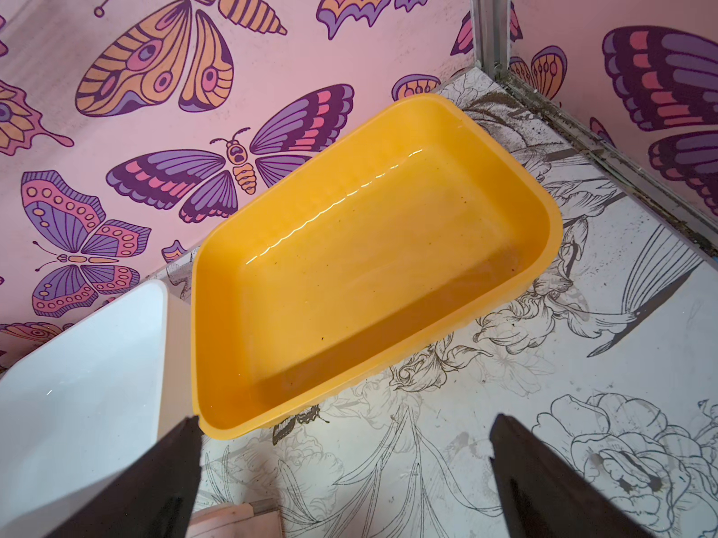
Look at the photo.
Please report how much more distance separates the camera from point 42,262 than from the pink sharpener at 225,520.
262 millimetres more distance.
